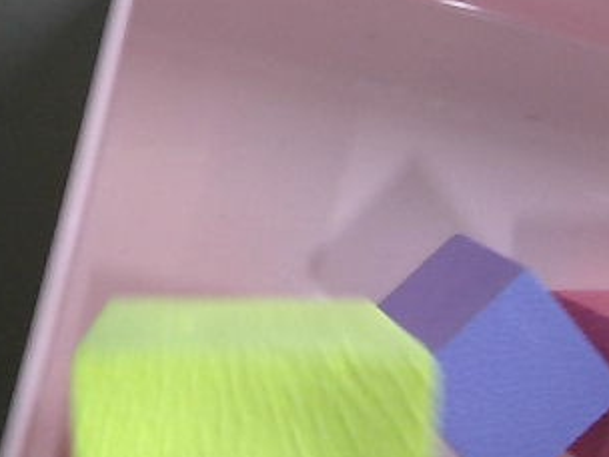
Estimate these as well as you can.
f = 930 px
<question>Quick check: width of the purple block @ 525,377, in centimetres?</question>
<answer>5.3 cm.</answer>
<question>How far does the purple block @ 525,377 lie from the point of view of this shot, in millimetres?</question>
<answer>330 mm.</answer>
